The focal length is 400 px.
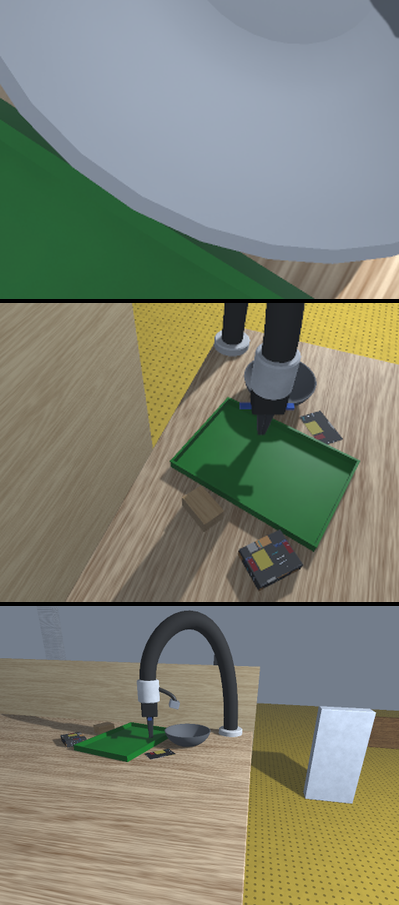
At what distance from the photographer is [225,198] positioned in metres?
0.083

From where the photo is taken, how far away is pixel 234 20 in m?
0.110

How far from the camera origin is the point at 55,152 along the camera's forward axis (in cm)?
10.1

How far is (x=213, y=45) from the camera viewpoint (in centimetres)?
11.0

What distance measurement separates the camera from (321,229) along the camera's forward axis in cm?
8.1

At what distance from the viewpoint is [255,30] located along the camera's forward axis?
0.111 m

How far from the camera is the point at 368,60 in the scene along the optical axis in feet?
0.370

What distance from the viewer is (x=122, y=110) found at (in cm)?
8.8
